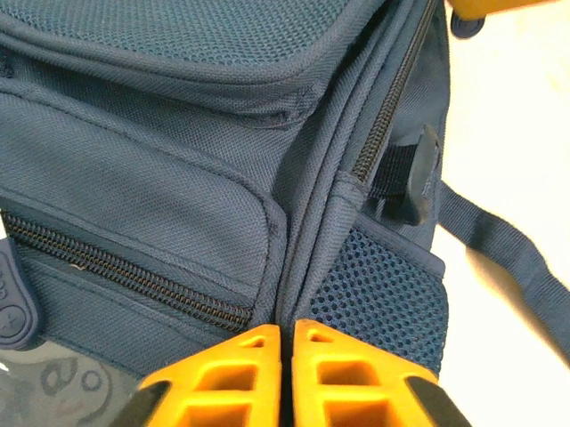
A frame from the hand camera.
To slide the zip slider at x=20, y=313 away from the centre of the photo, which side of it should you push on, right or left? -> right
With the camera turning rightward, would whatever is at the centre of the current view leave the shot later or earlier than the black plastic buckle at x=412, y=213? -> earlier
In this photo, which edge of the black plastic buckle at x=412, y=213 faces toward the zip slider at x=20, y=313: right or left? -> left
